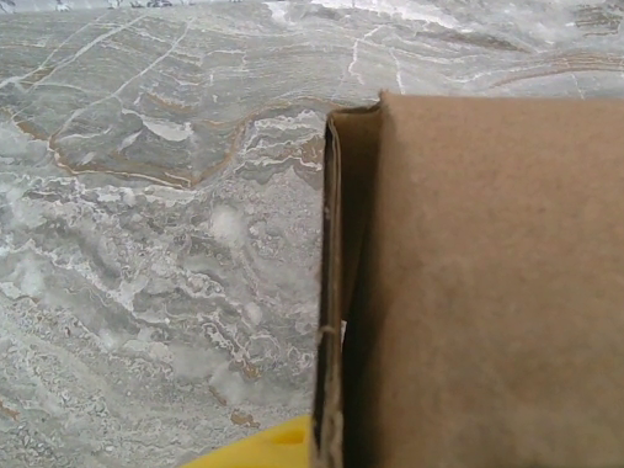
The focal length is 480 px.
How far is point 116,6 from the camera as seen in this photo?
1.109ft

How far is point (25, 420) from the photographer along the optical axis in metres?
0.19

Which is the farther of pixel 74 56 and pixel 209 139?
pixel 74 56

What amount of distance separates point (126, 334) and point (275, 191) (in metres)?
0.10

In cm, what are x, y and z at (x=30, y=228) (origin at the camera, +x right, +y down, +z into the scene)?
(-13.4, -0.2, 23.5)

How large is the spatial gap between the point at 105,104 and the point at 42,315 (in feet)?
0.41

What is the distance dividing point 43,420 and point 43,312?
0.05 m

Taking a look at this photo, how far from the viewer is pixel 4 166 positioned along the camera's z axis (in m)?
0.25

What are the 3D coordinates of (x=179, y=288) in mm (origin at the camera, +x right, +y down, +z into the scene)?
(-60, 25, 219)

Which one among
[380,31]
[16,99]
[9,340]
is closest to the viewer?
[9,340]

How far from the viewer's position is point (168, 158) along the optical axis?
0.26m

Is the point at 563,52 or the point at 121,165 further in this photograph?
the point at 563,52

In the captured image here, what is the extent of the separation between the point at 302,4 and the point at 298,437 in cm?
30.0

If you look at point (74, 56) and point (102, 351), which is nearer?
point (102, 351)

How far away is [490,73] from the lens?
287 mm

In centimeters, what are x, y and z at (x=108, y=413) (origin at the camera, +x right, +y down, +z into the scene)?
(-8.1, 7.2, 19.2)

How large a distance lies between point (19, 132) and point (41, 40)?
0.237ft

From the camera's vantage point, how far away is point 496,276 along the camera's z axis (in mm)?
59

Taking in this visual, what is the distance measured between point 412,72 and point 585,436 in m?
0.27

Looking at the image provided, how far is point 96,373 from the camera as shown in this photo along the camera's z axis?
0.657ft

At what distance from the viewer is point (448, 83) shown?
0.928 ft

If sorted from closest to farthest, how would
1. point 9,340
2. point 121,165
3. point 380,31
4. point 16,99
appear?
1. point 9,340
2. point 121,165
3. point 16,99
4. point 380,31

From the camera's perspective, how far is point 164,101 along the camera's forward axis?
275 mm
